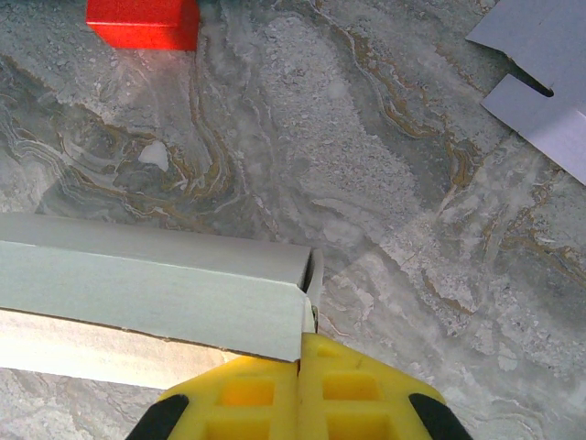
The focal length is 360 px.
The distance from the camera to pixel <235, 356> comes out to 0.080 metres.
The depth at pixel <48, 68> is 0.248 metres.
The segment joining pixel <93, 215> and pixel <78, 101> has a length of 0.081 metres.
